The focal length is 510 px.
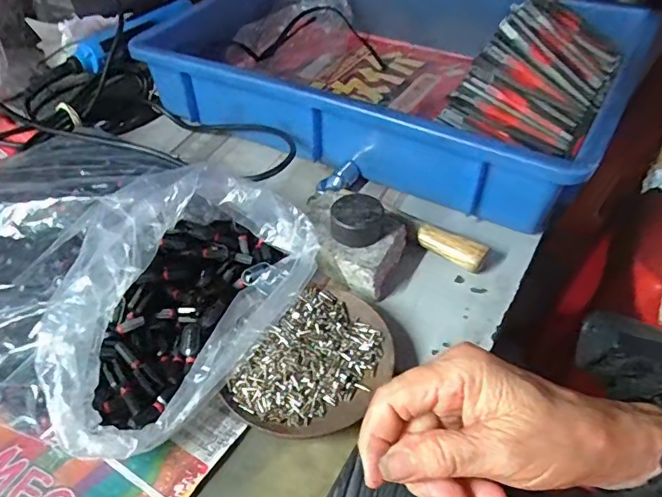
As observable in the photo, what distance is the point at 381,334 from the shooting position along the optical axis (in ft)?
1.098

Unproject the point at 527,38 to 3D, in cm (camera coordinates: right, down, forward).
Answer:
(16.9, -18.2, 48.3)

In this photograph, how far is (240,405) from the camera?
29.6 centimetres

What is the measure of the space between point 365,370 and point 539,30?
14.43 inches

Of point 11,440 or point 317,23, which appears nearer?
point 11,440

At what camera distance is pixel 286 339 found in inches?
12.70

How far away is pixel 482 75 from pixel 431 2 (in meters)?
0.225

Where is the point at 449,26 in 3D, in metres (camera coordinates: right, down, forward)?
(0.140, -0.267, 0.664)

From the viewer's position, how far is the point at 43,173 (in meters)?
0.394

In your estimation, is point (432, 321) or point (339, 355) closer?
point (339, 355)

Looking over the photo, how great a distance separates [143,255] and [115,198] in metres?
0.047

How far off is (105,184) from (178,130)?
0.176 metres

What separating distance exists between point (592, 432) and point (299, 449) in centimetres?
15.3

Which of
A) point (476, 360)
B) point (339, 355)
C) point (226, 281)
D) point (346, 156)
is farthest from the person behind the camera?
point (346, 156)

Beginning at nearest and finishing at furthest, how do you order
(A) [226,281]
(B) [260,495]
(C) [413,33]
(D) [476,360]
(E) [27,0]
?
(D) [476,360]
(B) [260,495]
(A) [226,281]
(E) [27,0]
(C) [413,33]

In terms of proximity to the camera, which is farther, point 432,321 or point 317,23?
point 317,23

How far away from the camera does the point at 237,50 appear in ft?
1.889

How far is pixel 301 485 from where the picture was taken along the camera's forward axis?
0.278m

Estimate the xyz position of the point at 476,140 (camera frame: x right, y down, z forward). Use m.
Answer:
(0.101, -0.075, 0.380)

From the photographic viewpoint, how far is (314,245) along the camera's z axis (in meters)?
0.364

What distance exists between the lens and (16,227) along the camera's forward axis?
35.0 cm

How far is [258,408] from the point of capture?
0.295 m

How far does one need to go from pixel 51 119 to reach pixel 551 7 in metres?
0.513
